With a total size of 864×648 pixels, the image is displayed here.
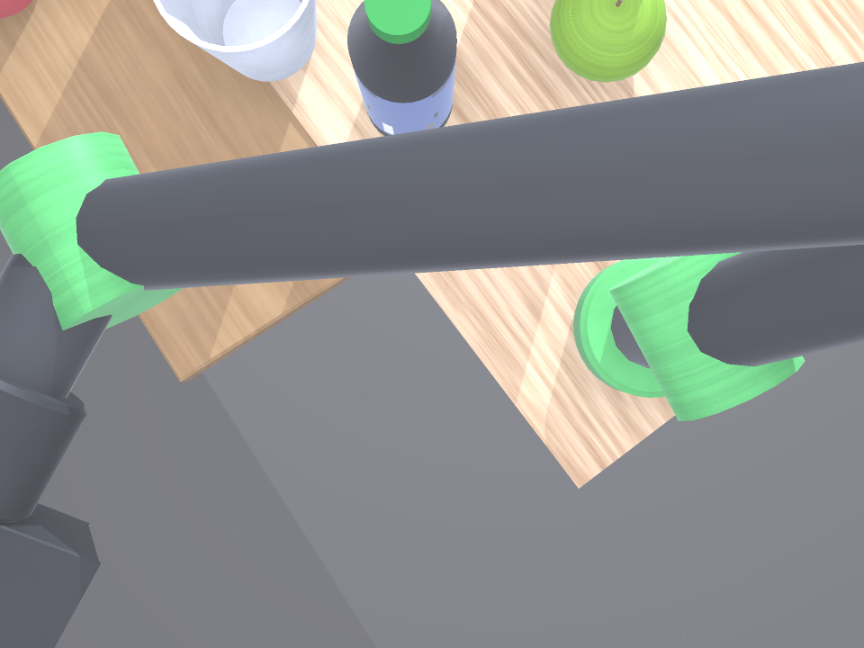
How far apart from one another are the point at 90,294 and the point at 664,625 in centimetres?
128.0

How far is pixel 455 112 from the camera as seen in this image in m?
0.605

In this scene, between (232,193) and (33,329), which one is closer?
(232,193)

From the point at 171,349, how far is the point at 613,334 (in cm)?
27.9

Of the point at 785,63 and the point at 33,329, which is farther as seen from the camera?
the point at 785,63

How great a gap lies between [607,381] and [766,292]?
19.9cm

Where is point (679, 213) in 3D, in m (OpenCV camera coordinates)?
(0.071, -0.032, 0.273)

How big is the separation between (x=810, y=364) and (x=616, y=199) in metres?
1.314

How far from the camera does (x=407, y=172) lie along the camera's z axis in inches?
12.43

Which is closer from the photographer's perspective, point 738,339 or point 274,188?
point 274,188

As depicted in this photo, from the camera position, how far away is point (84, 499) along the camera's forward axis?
58.21 inches

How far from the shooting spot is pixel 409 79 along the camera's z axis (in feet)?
1.541

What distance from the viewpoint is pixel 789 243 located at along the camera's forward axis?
0.272 meters

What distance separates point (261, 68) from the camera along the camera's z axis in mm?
556

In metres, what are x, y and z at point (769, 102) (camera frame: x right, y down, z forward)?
(0.093, -0.061, 0.259)

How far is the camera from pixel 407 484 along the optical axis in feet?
4.843

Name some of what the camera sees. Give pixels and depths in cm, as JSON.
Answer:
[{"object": "bottle", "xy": [404, 63], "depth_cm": 45.8}]

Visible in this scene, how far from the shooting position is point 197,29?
1.804ft
